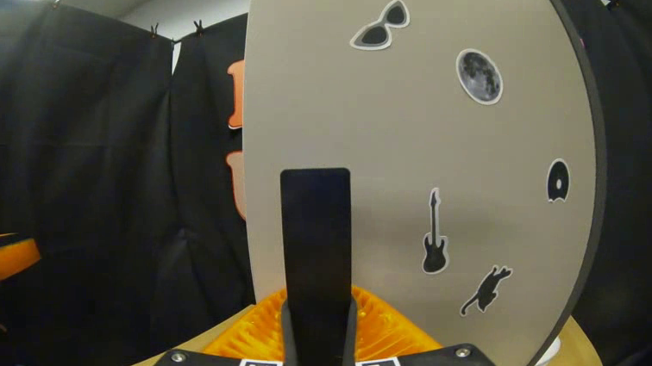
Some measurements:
farther from camera (the surface at [144, 40] vs the surface at [444, 141]): The surface at [144, 40].
distance from camera to the surface at [510, 120]: 128 mm.
the surface at [458, 148] depth estimate: 136 mm.
the surface at [153, 121] distance to camera: 751 mm.
the surface at [202, 85]-the surface at [366, 285] closer to camera: The surface at [366, 285].
straight-line distance the surface at [510, 120] to the surface at [144, 40]: 1141 mm.
dist the surface at [202, 85] to the surface at [458, 148]: 812 mm.
